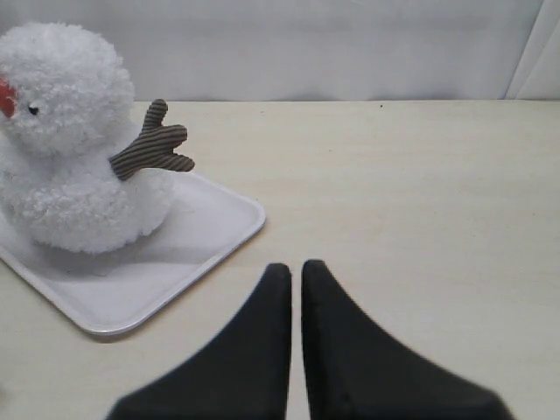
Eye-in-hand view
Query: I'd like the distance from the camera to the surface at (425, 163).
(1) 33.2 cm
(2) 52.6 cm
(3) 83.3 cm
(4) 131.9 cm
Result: (2)
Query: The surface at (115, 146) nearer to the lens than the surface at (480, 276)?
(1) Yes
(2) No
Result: (1)
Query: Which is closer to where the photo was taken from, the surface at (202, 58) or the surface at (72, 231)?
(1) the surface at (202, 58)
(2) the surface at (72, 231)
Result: (2)
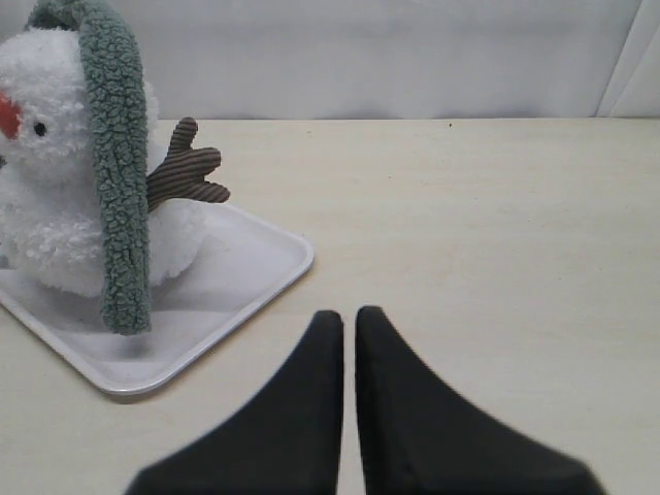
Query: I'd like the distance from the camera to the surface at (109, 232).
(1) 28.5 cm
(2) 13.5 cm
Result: (1)
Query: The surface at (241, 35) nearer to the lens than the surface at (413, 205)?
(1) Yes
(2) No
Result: (2)
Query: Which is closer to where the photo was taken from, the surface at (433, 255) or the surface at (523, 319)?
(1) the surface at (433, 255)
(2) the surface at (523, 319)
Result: (2)
